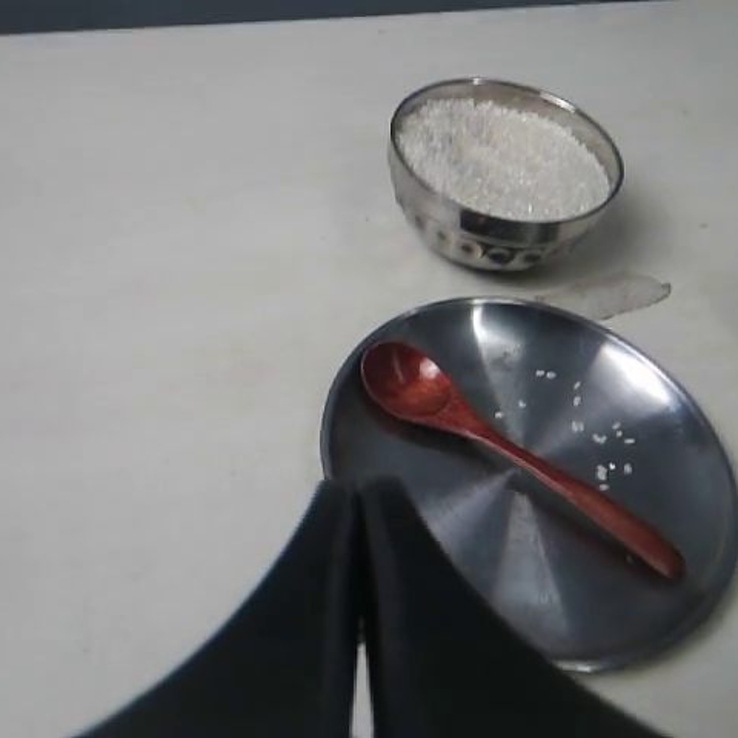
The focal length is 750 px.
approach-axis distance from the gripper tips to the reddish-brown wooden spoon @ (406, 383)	26.2 cm
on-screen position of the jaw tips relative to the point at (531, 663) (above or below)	above
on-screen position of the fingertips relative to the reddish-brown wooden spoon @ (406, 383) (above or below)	below
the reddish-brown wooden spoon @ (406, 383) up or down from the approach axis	down
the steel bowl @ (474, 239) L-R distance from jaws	right: 6.7 cm
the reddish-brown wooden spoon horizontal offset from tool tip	right: 2.7 cm
